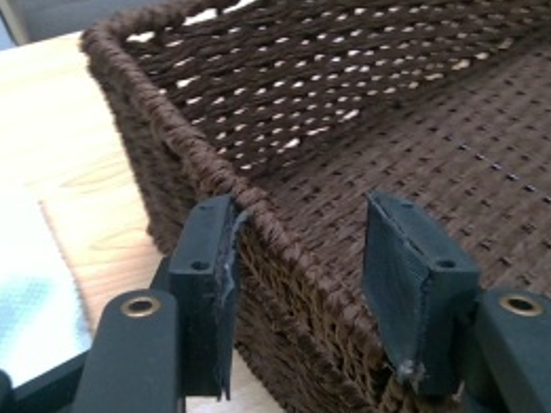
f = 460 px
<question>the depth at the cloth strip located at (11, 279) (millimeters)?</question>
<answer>205 mm</answer>
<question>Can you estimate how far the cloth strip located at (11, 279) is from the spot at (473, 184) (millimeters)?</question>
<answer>244 mm</answer>
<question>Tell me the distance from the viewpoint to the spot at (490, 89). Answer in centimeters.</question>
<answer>31.2 cm</answer>
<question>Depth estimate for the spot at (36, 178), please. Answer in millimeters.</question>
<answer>279 mm</answer>
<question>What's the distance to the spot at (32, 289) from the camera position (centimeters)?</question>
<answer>20.9 cm</answer>
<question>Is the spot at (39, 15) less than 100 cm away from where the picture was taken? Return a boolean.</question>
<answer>false</answer>
